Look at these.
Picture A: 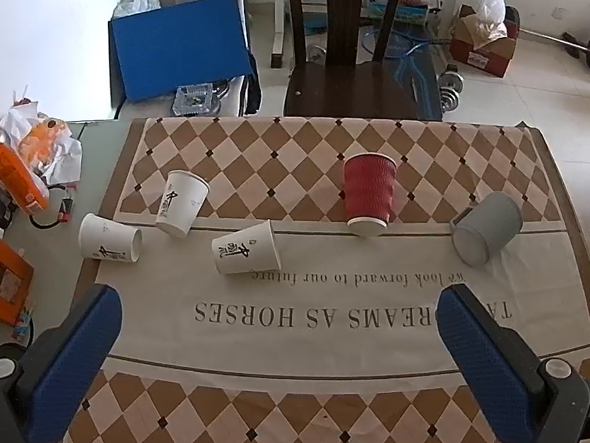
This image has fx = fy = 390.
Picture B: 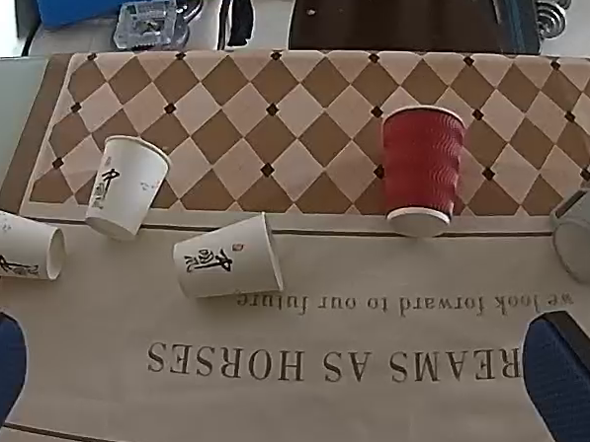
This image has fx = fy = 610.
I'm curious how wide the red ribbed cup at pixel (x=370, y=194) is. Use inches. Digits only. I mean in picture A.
3.2
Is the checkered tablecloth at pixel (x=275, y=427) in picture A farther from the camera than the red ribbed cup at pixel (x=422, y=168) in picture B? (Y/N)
N
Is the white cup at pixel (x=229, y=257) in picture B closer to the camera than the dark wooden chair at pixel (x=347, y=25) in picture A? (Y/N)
Y
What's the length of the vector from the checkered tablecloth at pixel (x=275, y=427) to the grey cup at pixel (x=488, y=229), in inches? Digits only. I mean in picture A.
16.2
